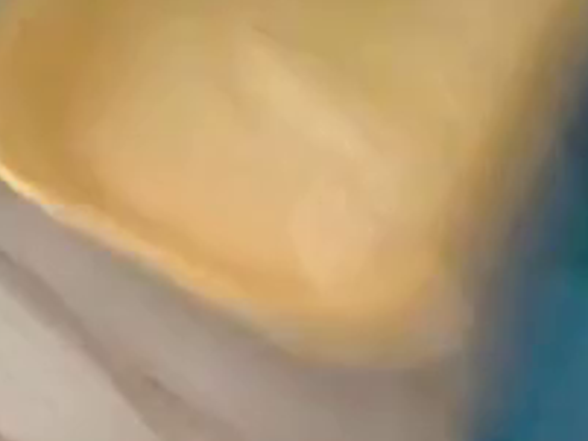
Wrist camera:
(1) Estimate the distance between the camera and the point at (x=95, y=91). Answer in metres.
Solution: 0.307 meters
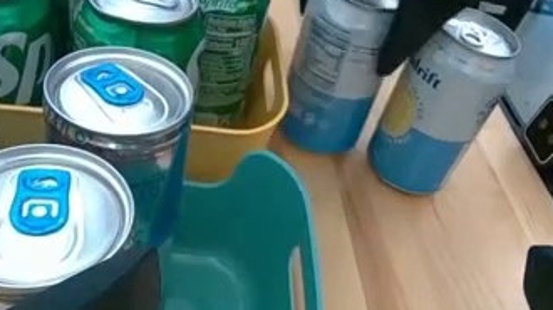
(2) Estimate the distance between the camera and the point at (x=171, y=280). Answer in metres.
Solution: 0.308 meters
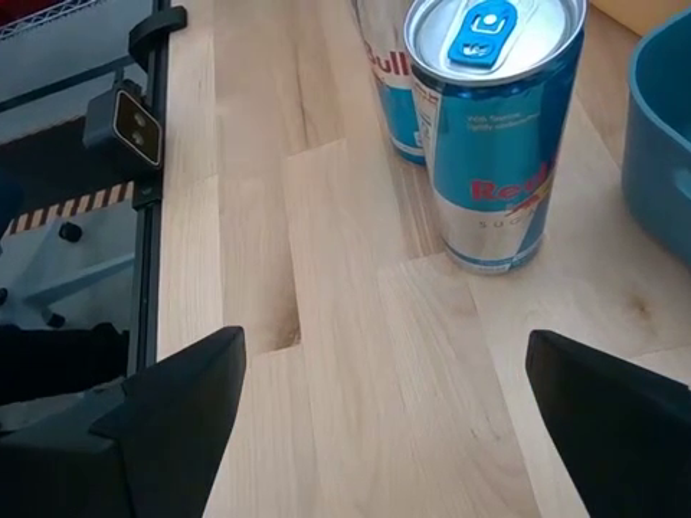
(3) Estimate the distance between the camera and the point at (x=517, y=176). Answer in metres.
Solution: 0.169 meters
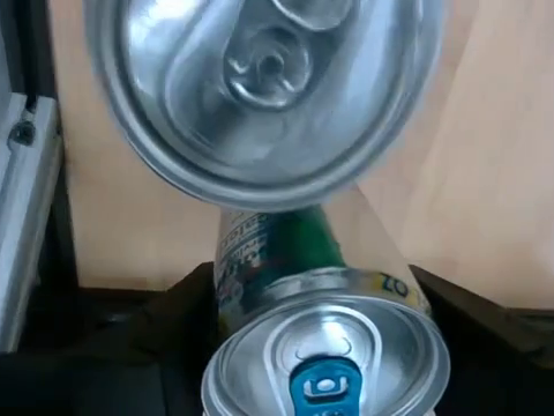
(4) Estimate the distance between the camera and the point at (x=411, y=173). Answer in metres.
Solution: 0.205 meters
